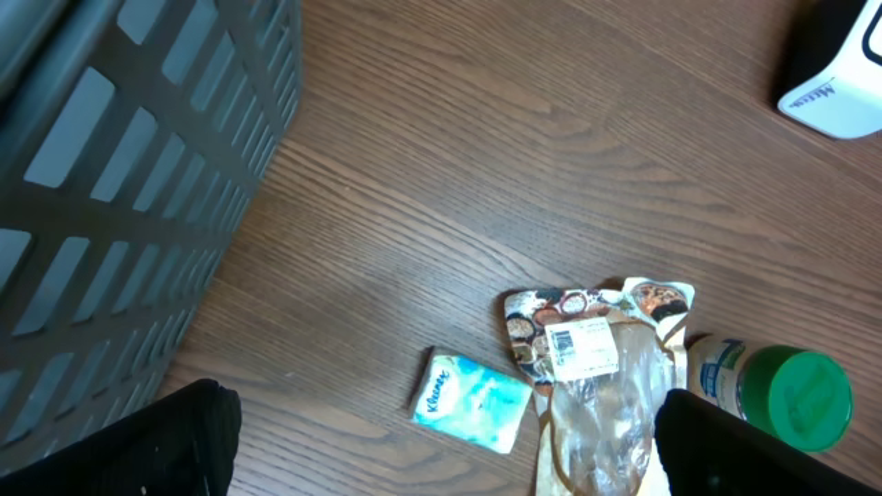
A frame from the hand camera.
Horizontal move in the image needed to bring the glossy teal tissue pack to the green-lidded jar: right.
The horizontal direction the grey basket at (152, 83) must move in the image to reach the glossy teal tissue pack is right.
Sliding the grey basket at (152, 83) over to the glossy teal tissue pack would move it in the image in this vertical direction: down.
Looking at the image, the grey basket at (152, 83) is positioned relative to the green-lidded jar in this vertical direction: up.
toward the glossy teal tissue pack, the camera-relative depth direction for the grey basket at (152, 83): farther
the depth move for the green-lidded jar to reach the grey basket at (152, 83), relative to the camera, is closer
